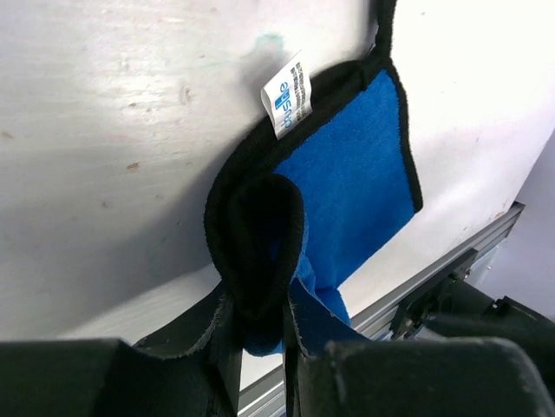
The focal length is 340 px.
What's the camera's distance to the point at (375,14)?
About 14.8 cm from the camera.
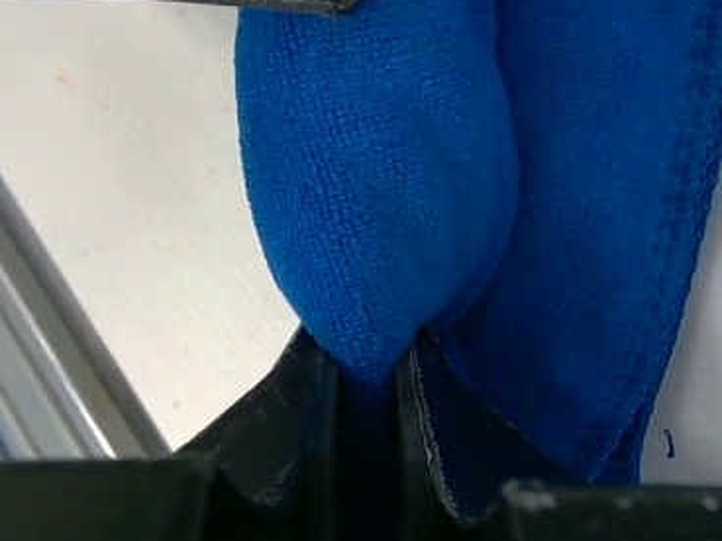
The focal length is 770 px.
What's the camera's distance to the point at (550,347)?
About 13.8 cm from the camera.
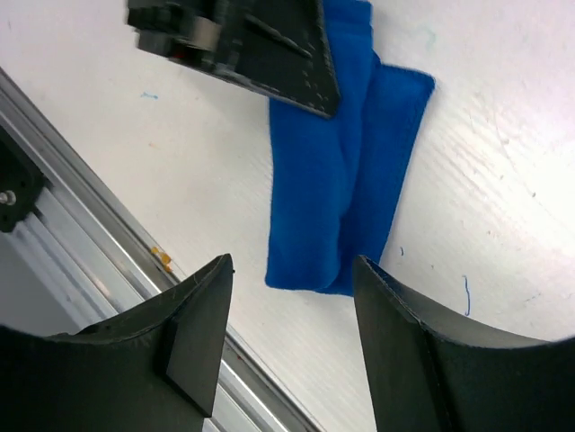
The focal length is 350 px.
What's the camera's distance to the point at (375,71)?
About 20.8 cm from the camera.
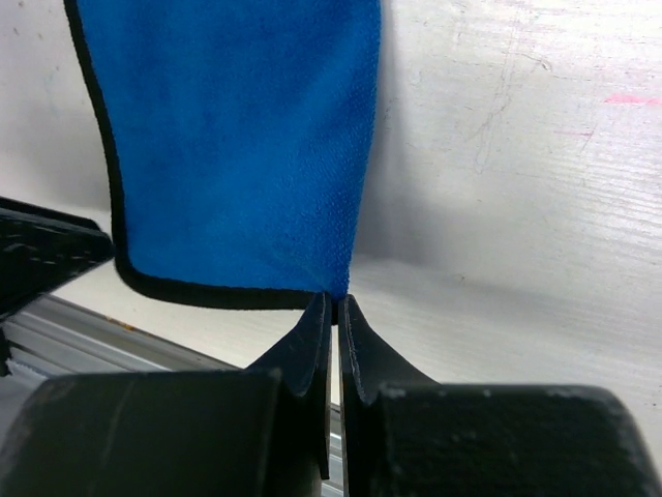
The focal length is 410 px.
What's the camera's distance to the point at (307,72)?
About 15.4 cm from the camera.
